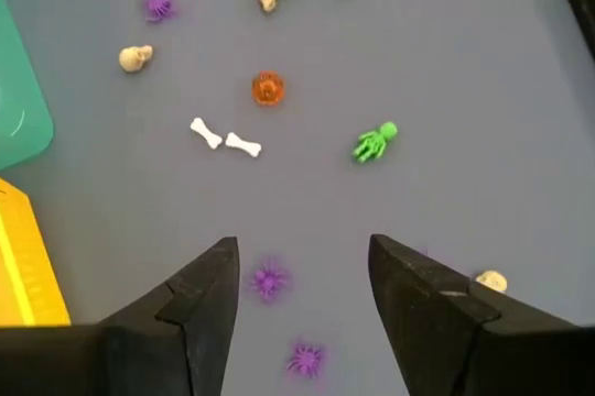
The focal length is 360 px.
**Question:** In the picture, would the purple spider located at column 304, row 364 be moved right or left to get to the small white bone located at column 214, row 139?
**Answer:** Left.

**Question:** To drag the small white bone across to the purple spider, does it go up or down in the image?
**Answer:** Down.

**Question:** Would a 0.039 meters gap between the fingers be too small for the purple spider?
**Answer:** No.

